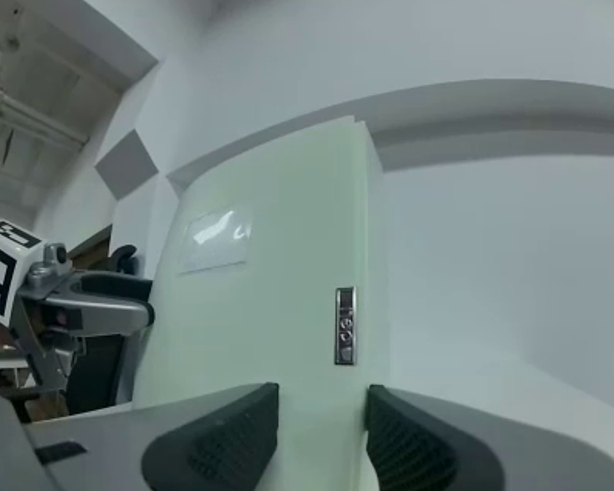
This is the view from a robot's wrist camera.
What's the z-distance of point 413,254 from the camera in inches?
It's roughly 23.0 inches from the lens.

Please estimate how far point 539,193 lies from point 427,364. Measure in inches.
My estimate is 22.9 inches.

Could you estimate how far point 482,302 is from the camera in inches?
Looks like 18.9 inches.

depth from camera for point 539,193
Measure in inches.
Maybe 18.6 inches.

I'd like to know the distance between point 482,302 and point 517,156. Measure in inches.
That's roughly 18.1 inches.

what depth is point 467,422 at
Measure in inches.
Around 2.0 inches.

